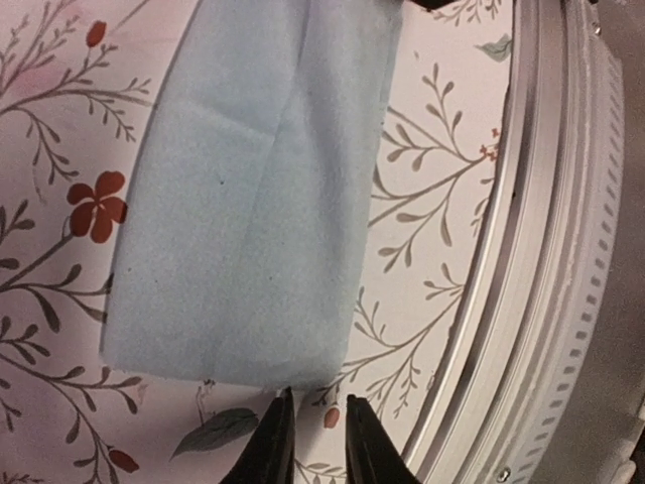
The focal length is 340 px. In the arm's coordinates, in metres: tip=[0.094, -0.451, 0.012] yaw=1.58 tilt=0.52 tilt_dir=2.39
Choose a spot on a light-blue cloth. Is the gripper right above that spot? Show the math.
Light-blue cloth: pixel (238, 262)
Going straight down, the gripper lands at: (312, 400)
Error right in the picture ≈ -0.021 m
Error up in the picture ≈ 0.045 m
Picture right, in the arm's axes = (cos(yaw), sin(yaw)) = (cos(1.58), sin(1.58)) = (-0.009, 1.000)
Picture up, in the arm's axes = (-sin(yaw), cos(yaw)) = (-1.000, -0.009)
Move = error right * picture right + error up * picture up = -0.021 * (-0.009, 1.000) + 0.045 * (-1.000, -0.009) = (-0.045, -0.021) m
New position = tip + move = (0.094, -0.451) + (-0.045, -0.021) = (0.049, -0.472) m
Distance to move = sqrt((-0.045)^2 + (-0.021)^2) = 0.050 m
Lined up (within 0.02 m)? 0.050 >= 0.02, so no
